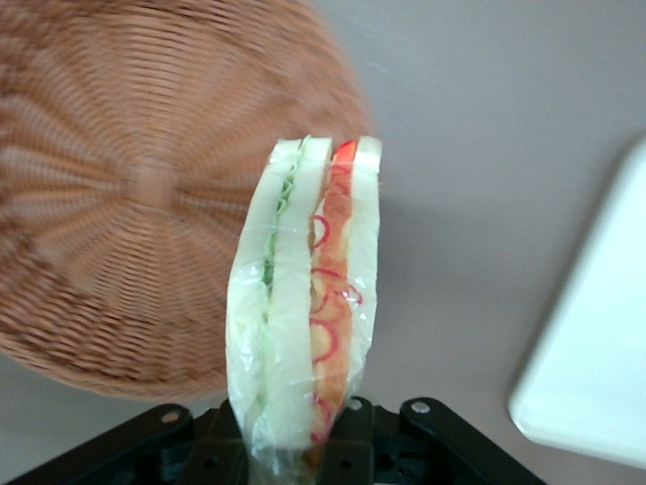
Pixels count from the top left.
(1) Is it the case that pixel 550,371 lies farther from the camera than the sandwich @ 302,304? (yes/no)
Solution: Yes.
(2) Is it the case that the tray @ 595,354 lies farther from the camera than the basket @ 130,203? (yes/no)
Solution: Yes.
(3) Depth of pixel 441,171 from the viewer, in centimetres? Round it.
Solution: The depth is 28 centimetres.
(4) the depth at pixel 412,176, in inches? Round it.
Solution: Roughly 11 inches.
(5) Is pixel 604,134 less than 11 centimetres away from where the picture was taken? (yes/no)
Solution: No.
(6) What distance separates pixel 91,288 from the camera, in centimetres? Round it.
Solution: 29 centimetres, roughly.
